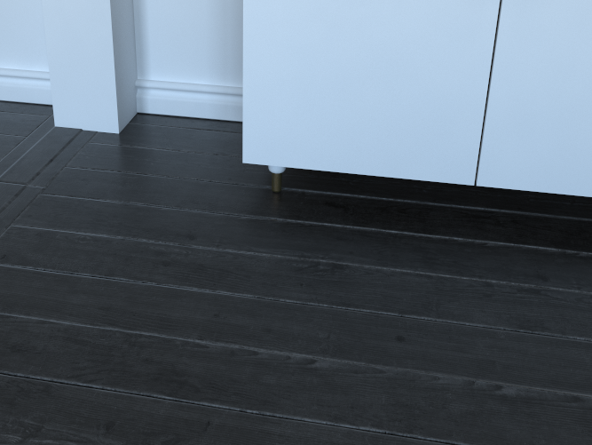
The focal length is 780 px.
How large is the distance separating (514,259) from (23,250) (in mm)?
1190

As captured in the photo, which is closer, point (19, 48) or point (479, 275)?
point (479, 275)

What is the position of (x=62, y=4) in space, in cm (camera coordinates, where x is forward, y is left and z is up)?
(230, 71, 66)

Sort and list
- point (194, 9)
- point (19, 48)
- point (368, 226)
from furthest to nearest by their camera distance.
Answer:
point (19, 48)
point (194, 9)
point (368, 226)

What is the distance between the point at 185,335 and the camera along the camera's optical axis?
164cm

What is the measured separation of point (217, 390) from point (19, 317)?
48cm

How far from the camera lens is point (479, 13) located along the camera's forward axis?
178cm

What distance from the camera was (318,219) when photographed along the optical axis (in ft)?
6.79

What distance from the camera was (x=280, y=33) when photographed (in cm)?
188

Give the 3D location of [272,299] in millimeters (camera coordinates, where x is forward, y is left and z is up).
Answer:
(1766, 52, -169)

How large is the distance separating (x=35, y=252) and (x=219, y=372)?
2.05 ft

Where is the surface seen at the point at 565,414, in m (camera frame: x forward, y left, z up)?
(1.50, -0.49, -0.34)

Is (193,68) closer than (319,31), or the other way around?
(319,31)

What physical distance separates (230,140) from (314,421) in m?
1.22

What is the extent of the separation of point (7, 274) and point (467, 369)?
3.41 feet

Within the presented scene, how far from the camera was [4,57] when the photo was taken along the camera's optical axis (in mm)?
2641

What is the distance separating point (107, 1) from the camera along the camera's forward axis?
89.5 inches

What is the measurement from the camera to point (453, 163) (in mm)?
1983

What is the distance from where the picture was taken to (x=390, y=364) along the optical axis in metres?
1.60

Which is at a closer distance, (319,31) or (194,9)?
(319,31)

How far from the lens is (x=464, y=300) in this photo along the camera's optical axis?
1788 mm

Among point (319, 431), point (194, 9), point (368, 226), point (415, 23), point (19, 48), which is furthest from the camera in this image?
point (19, 48)

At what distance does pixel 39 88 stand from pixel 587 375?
1956 mm
